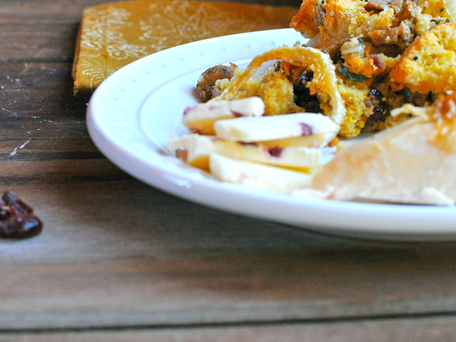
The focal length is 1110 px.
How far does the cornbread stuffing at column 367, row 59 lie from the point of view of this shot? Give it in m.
Close to 0.429 m.
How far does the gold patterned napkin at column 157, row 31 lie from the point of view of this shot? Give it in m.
Close to 0.619 m.
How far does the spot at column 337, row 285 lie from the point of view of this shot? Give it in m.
Close to 0.352 m.
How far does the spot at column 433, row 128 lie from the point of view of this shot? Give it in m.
Close to 0.375 m.
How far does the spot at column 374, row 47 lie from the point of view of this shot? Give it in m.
Close to 0.446 m.
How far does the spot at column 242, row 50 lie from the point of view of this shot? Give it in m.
Close to 0.514 m.
